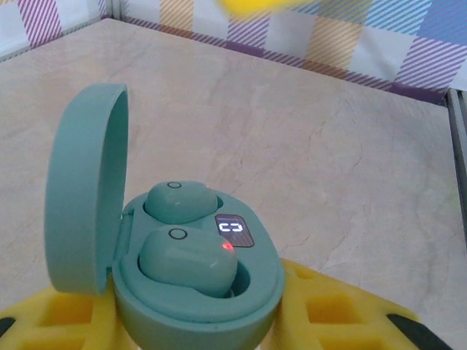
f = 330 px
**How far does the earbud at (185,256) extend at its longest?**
roughly 2.0 centimeters

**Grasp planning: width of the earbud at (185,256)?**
roughly 1.2 centimeters

